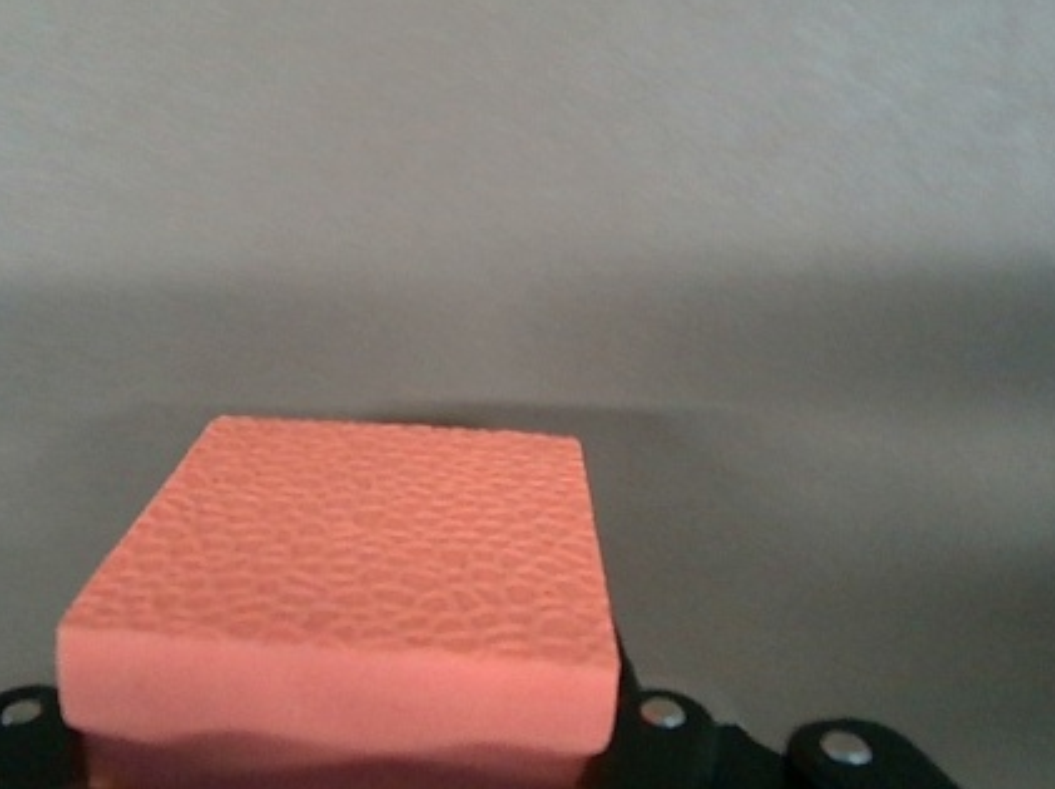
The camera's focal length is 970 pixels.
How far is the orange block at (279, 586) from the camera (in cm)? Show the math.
Physical size ≈ 6.1 cm
Edges: (93, 578), (607, 602)
Size in pixels = √((607 − 93)² + (602 − 578)²) = 515 px
Depth = focal length × physical size / size in pixels = 970 × 6.1 / 515 = 11.5 cm
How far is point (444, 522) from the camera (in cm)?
13.3
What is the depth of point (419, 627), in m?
0.109
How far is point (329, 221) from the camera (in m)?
0.197
